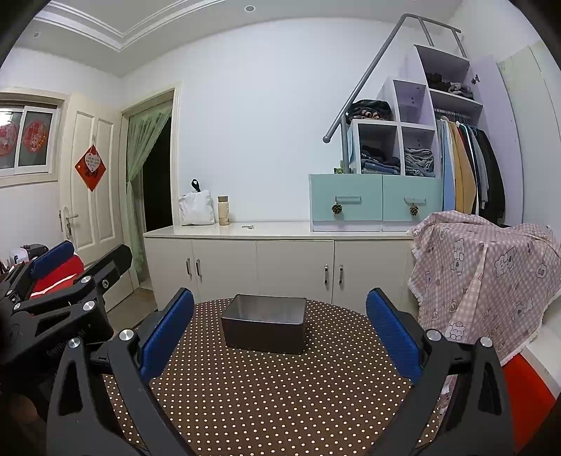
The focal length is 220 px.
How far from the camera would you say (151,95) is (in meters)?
1.558

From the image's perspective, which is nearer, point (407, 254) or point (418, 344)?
point (418, 344)

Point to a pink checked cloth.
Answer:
[484, 274]

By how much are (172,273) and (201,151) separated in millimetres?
932

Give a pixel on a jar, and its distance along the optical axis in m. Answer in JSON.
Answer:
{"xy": [223, 210], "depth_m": 1.421}

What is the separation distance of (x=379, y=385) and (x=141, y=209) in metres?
2.736

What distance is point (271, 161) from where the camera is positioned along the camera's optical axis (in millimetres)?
1428

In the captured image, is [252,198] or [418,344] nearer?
[418,344]

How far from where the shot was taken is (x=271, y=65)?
4.311ft

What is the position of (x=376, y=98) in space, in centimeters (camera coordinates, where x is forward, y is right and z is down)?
(119.2, 66.5, -90.0)

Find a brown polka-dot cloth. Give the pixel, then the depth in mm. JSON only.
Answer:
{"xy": [267, 393], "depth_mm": 242}

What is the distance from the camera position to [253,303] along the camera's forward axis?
393 mm

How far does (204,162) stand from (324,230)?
3.437 ft

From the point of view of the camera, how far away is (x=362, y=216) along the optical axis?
1034 mm

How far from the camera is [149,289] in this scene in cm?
206.1

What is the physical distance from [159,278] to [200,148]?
0.997m

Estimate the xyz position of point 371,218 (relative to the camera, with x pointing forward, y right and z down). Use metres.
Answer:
(1.026, 0.463, -0.053)

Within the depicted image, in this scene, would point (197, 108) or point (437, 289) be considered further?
point (197, 108)

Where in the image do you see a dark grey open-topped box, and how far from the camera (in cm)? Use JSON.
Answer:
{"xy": [265, 324], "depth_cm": 32.5}

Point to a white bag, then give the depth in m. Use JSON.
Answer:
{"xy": [196, 209], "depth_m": 1.463}

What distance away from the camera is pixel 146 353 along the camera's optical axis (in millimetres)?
64

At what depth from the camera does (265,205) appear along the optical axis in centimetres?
148.3
